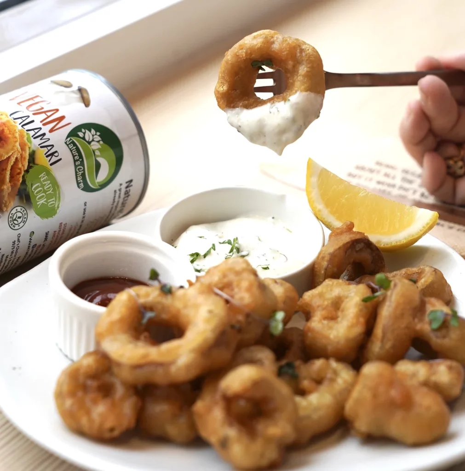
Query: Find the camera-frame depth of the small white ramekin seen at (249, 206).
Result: Roughly 56.7 cm from the viewpoint.
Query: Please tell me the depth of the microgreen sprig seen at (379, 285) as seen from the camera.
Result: Estimated at 45.0 cm.
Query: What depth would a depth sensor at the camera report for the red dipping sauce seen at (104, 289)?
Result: Somewhere near 48.9 cm.
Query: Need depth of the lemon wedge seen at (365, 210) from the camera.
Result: I'd estimate 55.8 cm.
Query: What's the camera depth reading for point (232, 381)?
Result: I'd estimate 38.7 cm.
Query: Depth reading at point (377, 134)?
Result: 72.5 cm.
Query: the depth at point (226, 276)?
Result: About 42.9 cm.
